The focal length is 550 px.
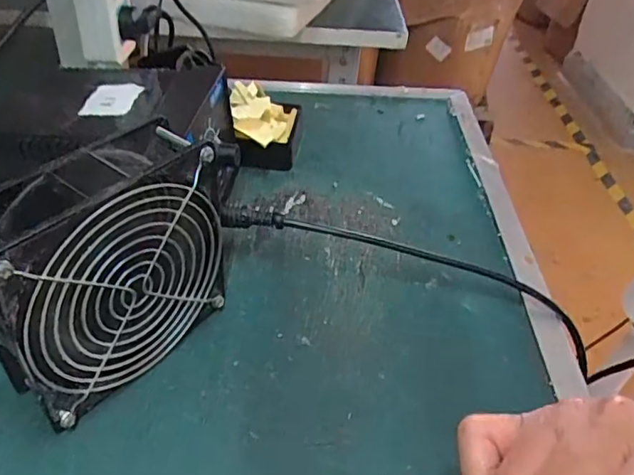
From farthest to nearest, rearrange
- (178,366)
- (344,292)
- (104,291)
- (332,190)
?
(332,190) → (344,292) → (178,366) → (104,291)

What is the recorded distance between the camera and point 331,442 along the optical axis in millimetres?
279

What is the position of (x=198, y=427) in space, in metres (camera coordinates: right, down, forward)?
(-0.061, 0.098, 0.281)

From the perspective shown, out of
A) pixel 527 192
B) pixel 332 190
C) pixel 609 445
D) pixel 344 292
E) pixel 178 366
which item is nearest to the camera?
pixel 609 445

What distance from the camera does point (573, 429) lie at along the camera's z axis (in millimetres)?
210

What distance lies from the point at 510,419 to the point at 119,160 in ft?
0.685

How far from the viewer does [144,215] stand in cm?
24.7

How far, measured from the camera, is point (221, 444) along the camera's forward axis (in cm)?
27.5

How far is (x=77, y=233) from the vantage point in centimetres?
22.2

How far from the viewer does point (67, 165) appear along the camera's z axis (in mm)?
239

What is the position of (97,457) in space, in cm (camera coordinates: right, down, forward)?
(-10.7, 10.7, 26.3)

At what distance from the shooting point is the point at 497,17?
70.00 inches

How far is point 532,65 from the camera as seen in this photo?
255.0 cm

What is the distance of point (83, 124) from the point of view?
0.331 meters

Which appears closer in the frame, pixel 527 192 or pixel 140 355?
pixel 140 355

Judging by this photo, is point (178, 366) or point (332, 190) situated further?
point (332, 190)

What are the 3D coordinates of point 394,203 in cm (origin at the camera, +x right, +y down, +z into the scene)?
(5.9, -2.6, 42.9)

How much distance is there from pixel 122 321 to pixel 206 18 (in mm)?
502

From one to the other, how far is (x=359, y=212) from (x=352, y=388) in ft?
0.507

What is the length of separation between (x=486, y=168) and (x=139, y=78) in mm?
287

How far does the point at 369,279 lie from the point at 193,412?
0.466 feet

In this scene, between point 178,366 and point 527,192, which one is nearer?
point 178,366

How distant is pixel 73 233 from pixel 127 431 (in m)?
0.113
